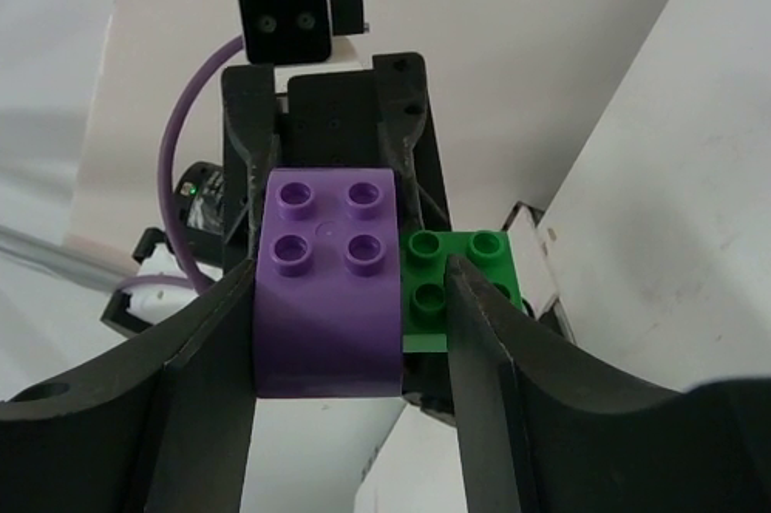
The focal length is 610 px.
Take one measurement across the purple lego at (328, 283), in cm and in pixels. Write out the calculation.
Physical size: about 5.6 cm
Edges: (328, 169), (328, 396)
Size in pixels = 396 - 169 = 227 px
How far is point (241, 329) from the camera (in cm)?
11.4
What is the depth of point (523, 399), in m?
0.07
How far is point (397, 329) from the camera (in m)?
0.13
